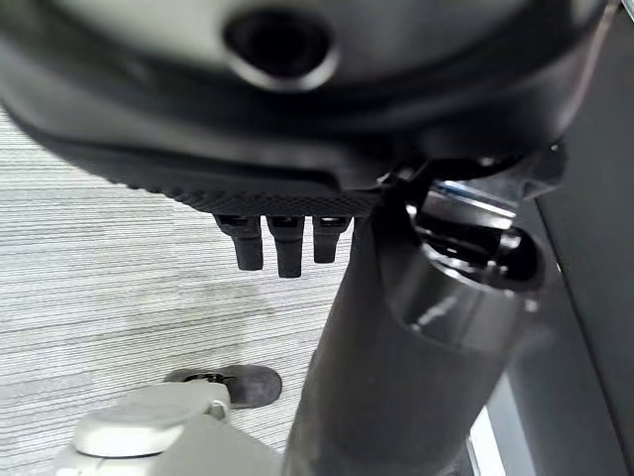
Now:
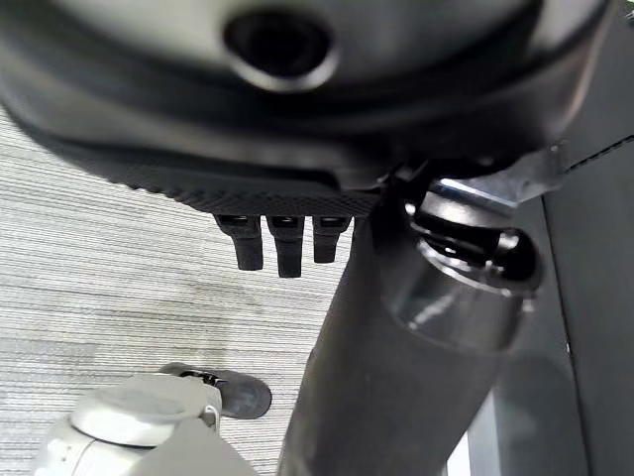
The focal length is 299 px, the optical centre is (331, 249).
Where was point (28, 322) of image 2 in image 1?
[18, 365]
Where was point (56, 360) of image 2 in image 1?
[57, 395]
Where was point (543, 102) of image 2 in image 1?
on the gripper
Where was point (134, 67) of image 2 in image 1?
on the gripper
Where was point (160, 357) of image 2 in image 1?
[161, 367]
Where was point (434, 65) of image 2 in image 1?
on the gripper
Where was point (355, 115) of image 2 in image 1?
on the gripper
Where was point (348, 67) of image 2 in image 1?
on the gripper
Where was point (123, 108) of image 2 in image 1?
on the gripper
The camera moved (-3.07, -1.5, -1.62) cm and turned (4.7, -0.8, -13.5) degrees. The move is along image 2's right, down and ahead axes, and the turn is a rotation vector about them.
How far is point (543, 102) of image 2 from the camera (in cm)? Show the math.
Same point in image 1: it moves with the camera, so can't triangulate
Estimated depth ≈ 5.0 cm
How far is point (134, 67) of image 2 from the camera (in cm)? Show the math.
Same point in image 1: it moves with the camera, so can't triangulate
Estimated depth ≈ 4.4 cm
